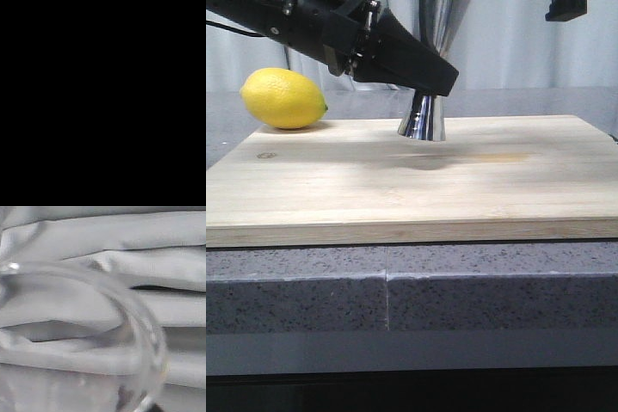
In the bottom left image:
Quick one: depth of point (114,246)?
From the viewpoint of this photo, point (114,246) is 21.4 in away.
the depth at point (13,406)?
Relative to the camera, point (13,406) sits at a depth of 4.2 in.
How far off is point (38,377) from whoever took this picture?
In camera coordinates, point (38,377) has a depth of 4.5 in.
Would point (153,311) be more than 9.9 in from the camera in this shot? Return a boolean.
true
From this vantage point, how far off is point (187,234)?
Looking through the camera, point (187,234) is about 20.9 in away.
